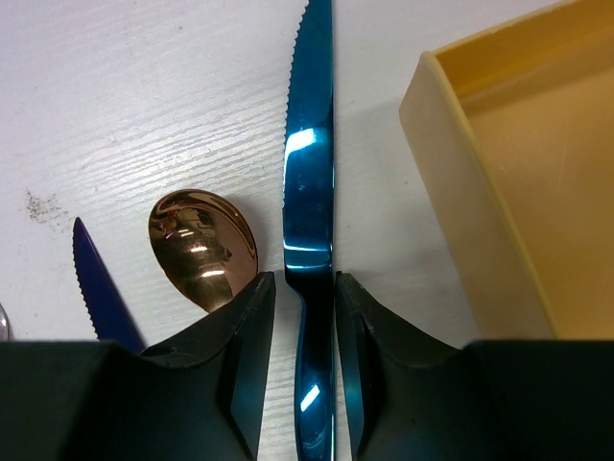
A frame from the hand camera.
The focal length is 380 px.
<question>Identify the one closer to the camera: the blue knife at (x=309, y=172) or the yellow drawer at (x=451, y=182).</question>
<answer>Looks like the yellow drawer.</answer>
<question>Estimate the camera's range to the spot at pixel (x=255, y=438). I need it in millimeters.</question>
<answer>It's roughly 94 mm from the lens.</answer>
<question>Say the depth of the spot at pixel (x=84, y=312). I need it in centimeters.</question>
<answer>Approximately 16.4 cm.</answer>
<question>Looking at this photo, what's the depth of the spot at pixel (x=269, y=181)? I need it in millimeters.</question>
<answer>Depth: 150 mm.</answer>
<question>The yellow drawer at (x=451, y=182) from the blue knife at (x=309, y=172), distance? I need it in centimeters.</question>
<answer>5.4 cm</answer>
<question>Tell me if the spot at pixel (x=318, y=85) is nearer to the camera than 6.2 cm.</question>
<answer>no</answer>
